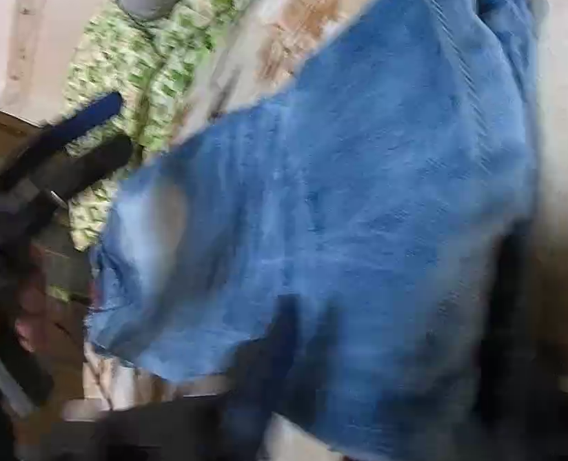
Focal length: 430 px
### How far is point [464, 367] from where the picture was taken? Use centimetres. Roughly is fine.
10

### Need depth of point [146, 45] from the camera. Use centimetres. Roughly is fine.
67

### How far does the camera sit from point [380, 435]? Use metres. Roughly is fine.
0.12

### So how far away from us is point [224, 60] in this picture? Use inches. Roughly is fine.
21

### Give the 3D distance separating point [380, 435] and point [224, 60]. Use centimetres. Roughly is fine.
51

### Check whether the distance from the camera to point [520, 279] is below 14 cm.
yes

